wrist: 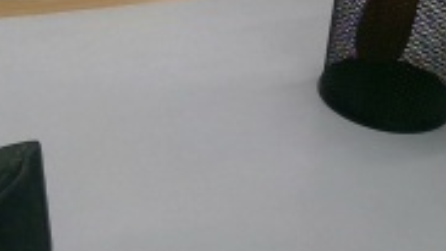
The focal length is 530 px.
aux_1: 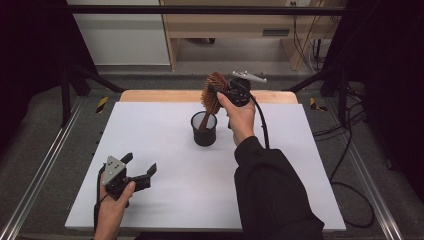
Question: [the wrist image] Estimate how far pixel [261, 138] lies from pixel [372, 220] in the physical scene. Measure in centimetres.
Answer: Looks like 7.6 centimetres.

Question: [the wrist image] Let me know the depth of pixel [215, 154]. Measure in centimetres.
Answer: It's about 27.3 centimetres away.

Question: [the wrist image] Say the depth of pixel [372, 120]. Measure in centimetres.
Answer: That's 30.1 centimetres.

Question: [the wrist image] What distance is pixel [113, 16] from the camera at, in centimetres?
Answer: Looks like 41.3 centimetres.

